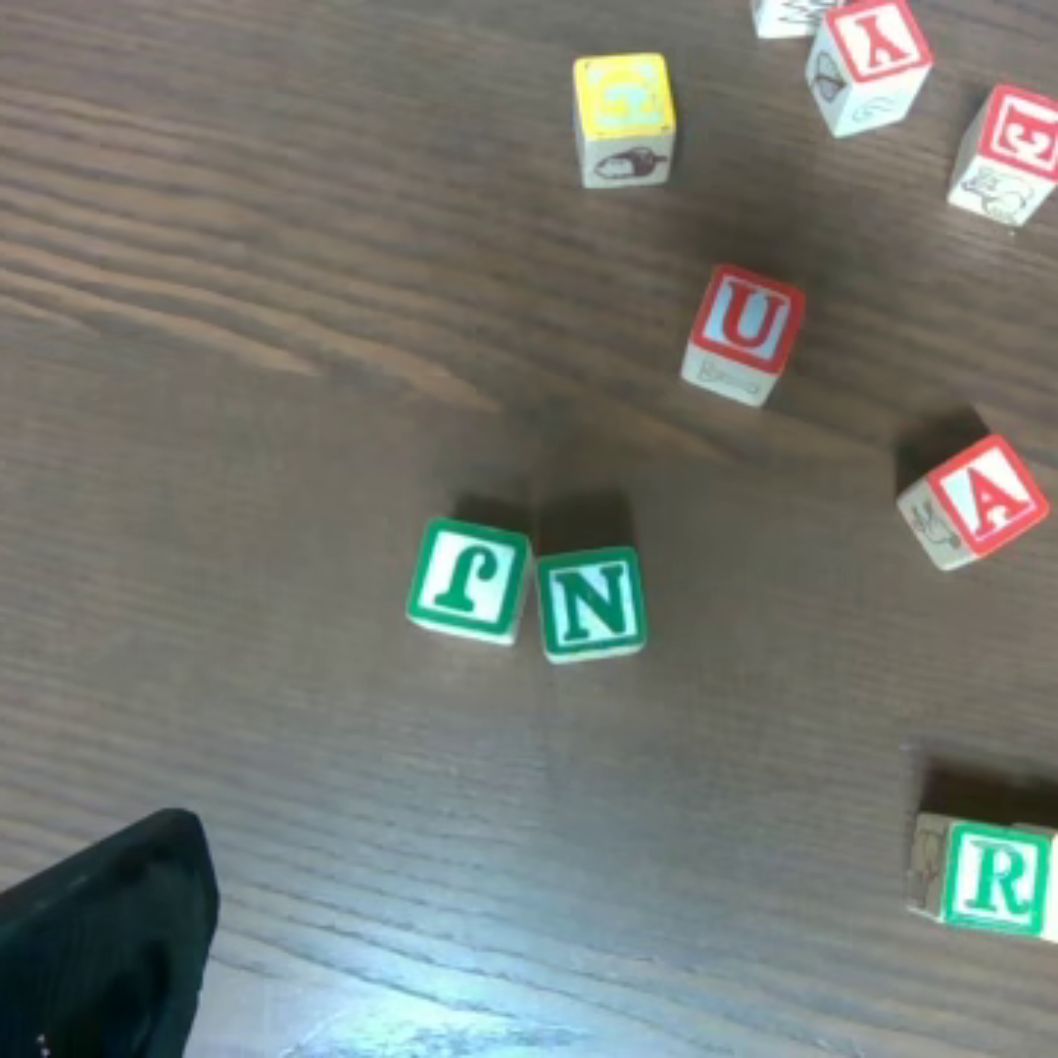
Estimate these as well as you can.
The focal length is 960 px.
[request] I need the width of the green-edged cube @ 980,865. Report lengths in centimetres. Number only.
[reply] 3.8
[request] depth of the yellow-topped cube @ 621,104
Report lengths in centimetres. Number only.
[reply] 30.6
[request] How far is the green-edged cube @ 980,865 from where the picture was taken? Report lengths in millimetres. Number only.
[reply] 269
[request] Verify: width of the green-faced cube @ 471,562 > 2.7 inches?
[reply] Nope
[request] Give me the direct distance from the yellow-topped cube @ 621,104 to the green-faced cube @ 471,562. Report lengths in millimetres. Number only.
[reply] 155
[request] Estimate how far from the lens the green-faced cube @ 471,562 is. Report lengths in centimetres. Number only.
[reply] 27.3
